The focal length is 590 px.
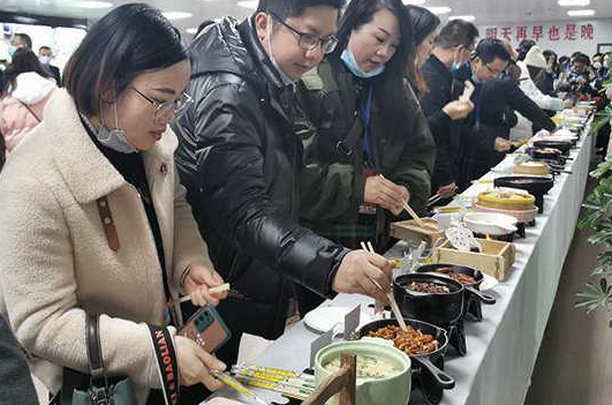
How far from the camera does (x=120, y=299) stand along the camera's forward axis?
3.71 ft

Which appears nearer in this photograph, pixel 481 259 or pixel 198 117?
pixel 198 117

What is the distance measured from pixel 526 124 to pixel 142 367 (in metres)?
4.95

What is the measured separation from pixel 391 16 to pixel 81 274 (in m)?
1.28

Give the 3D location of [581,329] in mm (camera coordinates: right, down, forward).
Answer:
(1509, 694, 3265)

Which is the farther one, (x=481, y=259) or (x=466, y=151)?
(x=466, y=151)

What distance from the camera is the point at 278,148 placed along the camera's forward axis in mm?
1472

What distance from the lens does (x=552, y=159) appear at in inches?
136

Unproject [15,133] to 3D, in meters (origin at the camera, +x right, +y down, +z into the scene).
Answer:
(-1.58, -0.38, 3.22)

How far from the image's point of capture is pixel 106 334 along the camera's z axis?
1.04 metres

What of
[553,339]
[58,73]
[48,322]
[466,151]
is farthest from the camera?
[58,73]

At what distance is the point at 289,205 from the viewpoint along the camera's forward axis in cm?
157

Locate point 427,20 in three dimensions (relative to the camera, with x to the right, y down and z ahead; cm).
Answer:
(56, -84, 273)

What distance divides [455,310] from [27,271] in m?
0.85

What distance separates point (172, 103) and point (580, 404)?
220 centimetres

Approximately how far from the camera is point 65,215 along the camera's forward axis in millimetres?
1024

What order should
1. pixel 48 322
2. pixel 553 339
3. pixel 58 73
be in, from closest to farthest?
pixel 48 322 → pixel 553 339 → pixel 58 73

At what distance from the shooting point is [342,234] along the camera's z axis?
6.51 feet

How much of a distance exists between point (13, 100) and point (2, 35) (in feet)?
36.3

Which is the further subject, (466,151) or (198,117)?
(466,151)

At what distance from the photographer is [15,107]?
327cm

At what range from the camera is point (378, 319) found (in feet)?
4.37

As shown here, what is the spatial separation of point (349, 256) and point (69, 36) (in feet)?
47.9
